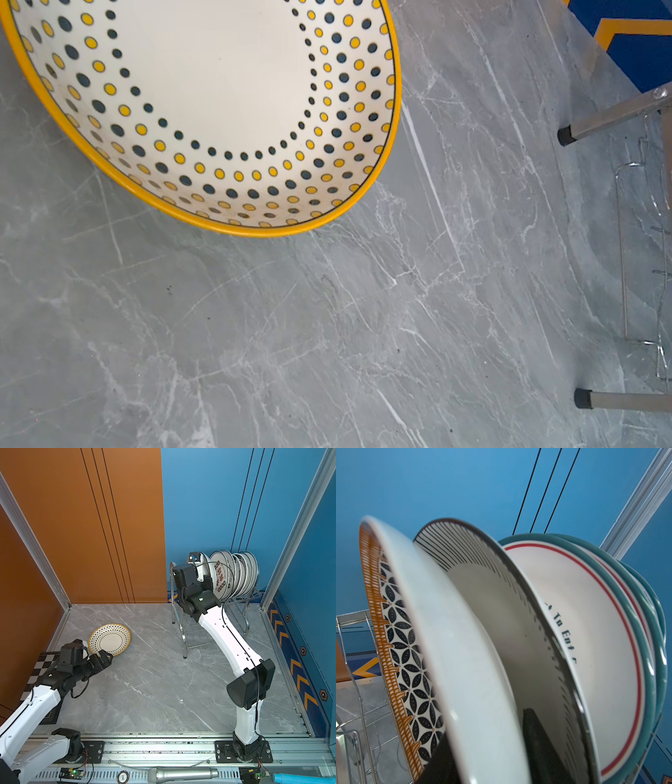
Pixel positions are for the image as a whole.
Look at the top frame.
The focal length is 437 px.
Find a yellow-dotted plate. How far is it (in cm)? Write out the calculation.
Location: (197, 55)
Opposite edges: (18, 61), (395, 61)
Apparent size = 395 - 18 = 377 px
True size ≈ 19.4 cm
Depth = focal length · true size / apparent size = 437 · 19.4 / 377 = 22.5 cm
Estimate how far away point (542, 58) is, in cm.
42.6
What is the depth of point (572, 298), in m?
0.40
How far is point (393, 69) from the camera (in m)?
0.26
